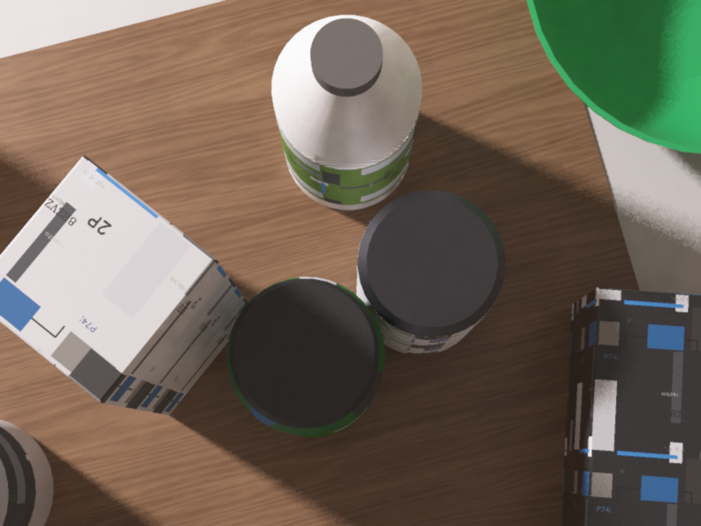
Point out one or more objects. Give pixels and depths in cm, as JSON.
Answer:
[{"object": "bottle", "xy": [347, 110], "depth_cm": 57.9}, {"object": "box", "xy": [116, 294], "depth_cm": 52.4}]

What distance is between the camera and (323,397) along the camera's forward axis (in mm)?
573

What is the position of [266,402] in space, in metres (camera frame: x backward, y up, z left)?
(-0.573, -0.059, 0.035)

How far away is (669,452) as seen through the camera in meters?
0.632

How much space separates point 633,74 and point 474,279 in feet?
0.645

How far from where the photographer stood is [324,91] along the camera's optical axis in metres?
0.575

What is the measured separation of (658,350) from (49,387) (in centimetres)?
31.3

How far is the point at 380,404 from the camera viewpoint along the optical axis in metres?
0.712

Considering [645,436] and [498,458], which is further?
[498,458]

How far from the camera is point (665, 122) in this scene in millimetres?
710

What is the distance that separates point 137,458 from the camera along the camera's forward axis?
27.90 inches

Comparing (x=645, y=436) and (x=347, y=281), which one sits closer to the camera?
(x=645, y=436)

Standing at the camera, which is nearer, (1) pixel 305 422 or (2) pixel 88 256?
(2) pixel 88 256

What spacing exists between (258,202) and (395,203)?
141 mm

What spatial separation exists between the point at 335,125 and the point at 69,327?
5.79 inches

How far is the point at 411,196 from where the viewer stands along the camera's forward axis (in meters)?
0.605

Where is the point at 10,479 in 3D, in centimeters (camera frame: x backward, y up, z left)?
(-62.0, -9.9, 15.6)

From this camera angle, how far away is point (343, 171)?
626 mm
